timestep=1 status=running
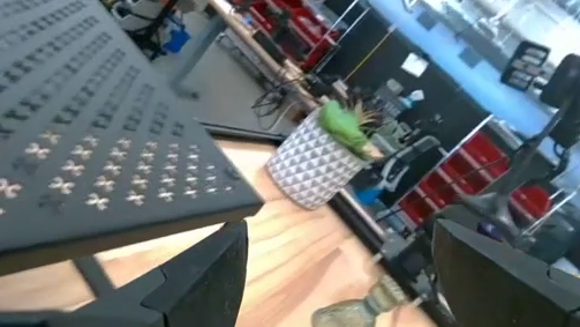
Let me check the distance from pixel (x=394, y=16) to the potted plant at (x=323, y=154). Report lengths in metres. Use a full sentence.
Pixel (x=394, y=16) and the potted plant at (x=323, y=154) sit about 4.62 metres from each other.

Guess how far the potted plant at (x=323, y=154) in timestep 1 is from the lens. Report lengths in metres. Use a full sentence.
Along the camera's viewing axis, the potted plant at (x=323, y=154) in timestep 1 is 0.61 metres out.

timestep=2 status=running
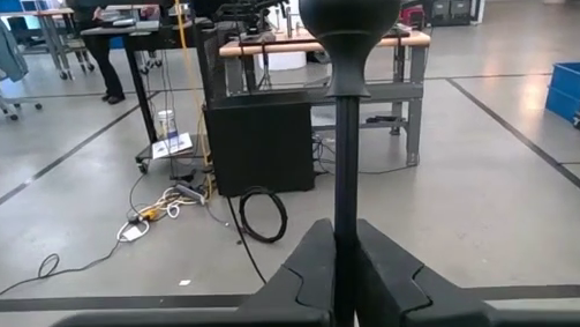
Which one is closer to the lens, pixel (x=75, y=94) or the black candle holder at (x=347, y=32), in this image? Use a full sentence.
In the depth comparison of pixel (x=75, y=94) and the black candle holder at (x=347, y=32), the closer one is the black candle holder at (x=347, y=32).

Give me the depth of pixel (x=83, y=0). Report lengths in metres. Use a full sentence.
The range from the camera to pixel (x=83, y=0) is 2.28 metres.

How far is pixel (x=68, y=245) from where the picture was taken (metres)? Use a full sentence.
Pixel (x=68, y=245) appears at a camera distance of 2.01 metres.

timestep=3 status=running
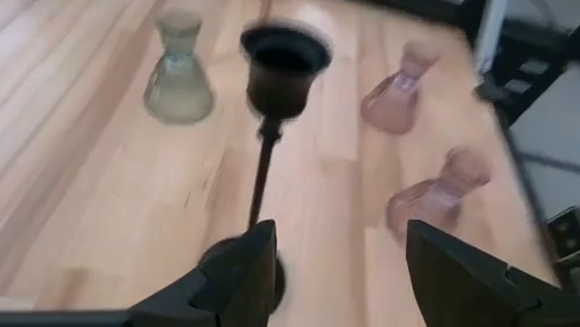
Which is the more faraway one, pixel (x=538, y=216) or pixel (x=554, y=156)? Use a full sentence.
Comparing pixel (x=538, y=216) with pixel (x=554, y=156), the object at greater depth is pixel (x=554, y=156).

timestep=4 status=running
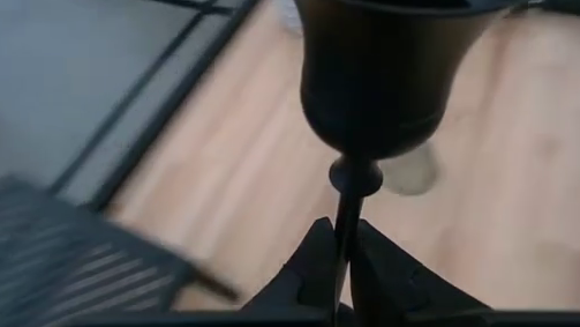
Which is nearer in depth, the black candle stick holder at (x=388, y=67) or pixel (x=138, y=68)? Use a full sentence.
Looking at the black candle stick holder at (x=388, y=67) and pixel (x=138, y=68), what sits nearer the lens is the black candle stick holder at (x=388, y=67).

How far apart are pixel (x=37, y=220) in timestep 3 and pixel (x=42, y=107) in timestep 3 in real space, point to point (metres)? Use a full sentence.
distance from pixel (x=37, y=220) in timestep 3 to pixel (x=42, y=107) in timestep 3 is roughly 0.12 metres

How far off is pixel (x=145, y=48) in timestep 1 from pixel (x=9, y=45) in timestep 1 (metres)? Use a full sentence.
The vector from pixel (x=9, y=45) in timestep 1 to pixel (x=145, y=48) in timestep 1 has a length of 3.25 metres.

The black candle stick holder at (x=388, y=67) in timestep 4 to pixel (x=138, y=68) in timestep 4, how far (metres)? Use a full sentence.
Pixel (x=138, y=68) in timestep 4 lies at a distance from the black candle stick holder at (x=388, y=67) in timestep 4 of about 2.06 metres.

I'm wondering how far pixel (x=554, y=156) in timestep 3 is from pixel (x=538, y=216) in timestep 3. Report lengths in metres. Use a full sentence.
Pixel (x=538, y=216) in timestep 3 and pixel (x=554, y=156) in timestep 3 are 1.85 metres apart.

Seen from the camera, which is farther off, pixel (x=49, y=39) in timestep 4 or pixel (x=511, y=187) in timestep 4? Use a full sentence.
When pixel (x=49, y=39) in timestep 4 and pixel (x=511, y=187) in timestep 4 are compared by camera distance, the farther is pixel (x=49, y=39) in timestep 4.

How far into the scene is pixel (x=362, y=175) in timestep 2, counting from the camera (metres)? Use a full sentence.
Looking through the camera, pixel (x=362, y=175) in timestep 2 is about 2.43 metres away.

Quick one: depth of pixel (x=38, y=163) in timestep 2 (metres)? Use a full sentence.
The estimated depth of pixel (x=38, y=163) in timestep 2 from the camera is 3.03 metres.

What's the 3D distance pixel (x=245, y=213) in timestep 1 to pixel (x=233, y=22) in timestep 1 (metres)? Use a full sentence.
Measured point to point, pixel (x=245, y=213) in timestep 1 and pixel (x=233, y=22) in timestep 1 are 2.32 metres apart.

